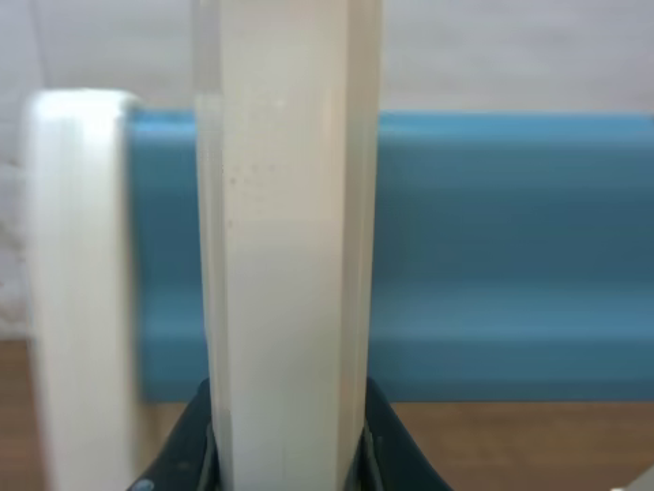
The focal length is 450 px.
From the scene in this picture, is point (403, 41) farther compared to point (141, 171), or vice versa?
point (403, 41)

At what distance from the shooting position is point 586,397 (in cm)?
11.5

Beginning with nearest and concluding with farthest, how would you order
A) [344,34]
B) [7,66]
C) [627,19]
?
1. [344,34]
2. [7,66]
3. [627,19]

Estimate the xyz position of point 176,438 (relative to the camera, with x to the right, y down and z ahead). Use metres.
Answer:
(-0.025, 0.032, 0.071)

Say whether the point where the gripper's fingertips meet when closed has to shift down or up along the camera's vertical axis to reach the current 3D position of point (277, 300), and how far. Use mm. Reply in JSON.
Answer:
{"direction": "up", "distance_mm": 24}

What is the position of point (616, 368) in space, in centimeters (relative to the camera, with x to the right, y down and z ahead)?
(6.9, 3.0, 11.3)

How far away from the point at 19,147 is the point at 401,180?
1.235ft

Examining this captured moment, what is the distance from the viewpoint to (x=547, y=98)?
0.391 metres

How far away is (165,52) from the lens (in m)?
0.337

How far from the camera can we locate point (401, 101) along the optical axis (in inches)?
14.79

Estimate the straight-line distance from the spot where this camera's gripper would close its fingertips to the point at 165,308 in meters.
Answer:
0.033

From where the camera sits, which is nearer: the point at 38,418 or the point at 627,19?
the point at 38,418

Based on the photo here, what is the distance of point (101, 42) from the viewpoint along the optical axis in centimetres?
32.8

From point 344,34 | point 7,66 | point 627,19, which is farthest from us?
point 627,19

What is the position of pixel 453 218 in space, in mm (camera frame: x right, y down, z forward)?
(27, -6, 101)

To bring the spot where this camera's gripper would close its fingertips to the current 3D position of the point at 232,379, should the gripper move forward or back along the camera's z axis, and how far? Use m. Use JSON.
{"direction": "back", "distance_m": 0.036}

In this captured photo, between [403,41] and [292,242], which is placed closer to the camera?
[292,242]

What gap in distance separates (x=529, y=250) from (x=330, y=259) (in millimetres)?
63

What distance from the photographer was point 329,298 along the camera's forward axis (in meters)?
0.062

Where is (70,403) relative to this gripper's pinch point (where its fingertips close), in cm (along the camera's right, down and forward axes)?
(-5.1, 0.6, 0.0)

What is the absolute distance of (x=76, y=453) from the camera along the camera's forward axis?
0.334 feet

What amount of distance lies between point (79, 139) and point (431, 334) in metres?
0.090

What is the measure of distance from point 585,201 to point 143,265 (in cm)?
9.9

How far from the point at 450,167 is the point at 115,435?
0.327 feet

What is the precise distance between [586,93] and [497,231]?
364 mm

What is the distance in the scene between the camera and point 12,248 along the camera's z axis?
0.380 meters

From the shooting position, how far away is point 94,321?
96mm
